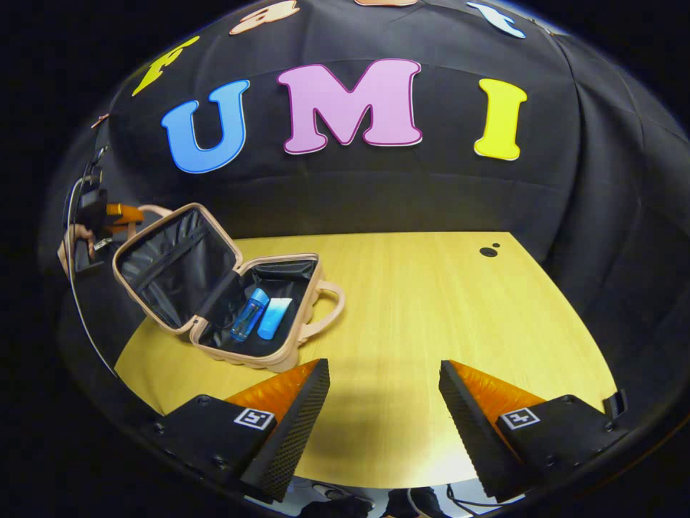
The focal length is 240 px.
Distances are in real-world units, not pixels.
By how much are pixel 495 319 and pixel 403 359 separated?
0.736ft

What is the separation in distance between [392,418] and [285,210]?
0.69 m

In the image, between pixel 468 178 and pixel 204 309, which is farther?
pixel 468 178

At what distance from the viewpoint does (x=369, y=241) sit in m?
0.74

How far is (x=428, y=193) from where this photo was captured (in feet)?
2.06

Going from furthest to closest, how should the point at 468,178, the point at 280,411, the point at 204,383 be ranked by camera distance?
1. the point at 468,178
2. the point at 204,383
3. the point at 280,411

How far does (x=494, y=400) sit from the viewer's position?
0.234 ft

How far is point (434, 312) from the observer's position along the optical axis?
449 mm

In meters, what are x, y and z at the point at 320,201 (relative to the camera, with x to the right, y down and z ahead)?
(-0.077, -0.198, 0.687)

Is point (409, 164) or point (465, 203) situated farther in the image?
point (465, 203)

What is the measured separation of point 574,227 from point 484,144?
0.52 metres

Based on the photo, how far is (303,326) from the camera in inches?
15.70

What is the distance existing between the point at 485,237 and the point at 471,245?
0.09 meters

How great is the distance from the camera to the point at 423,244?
0.69m

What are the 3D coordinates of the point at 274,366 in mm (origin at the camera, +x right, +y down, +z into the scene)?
(-129, 207, 345)

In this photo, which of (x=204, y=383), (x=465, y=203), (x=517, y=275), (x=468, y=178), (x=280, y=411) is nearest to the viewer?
(x=280, y=411)

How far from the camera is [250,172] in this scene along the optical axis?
61.1 centimetres

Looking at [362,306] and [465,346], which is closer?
[465,346]

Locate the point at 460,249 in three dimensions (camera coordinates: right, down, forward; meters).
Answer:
(0.351, -0.036, 0.641)

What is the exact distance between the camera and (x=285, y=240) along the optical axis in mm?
829

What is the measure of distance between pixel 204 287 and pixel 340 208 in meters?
0.47

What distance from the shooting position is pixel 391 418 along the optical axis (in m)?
0.27

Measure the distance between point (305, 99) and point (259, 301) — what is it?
22.92 inches
